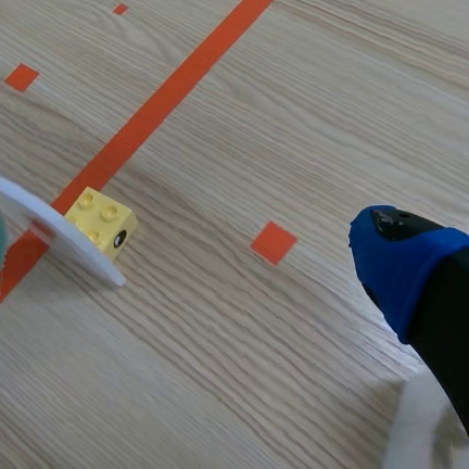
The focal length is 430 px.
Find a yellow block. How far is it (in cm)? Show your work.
Position in the image: (106, 222)
Opposite edges: (77, 200), (127, 240)
Size in pixels = √((127 - 77)² + (240 - 200)²) = 64 px
True size ≈ 3.6 cm
Distance from the camera = focal length × true size / size in pixels = 430 × 3.6 / 64 = 24.2 cm
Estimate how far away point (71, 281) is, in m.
0.243
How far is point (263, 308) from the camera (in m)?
0.228
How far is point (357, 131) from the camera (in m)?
0.266
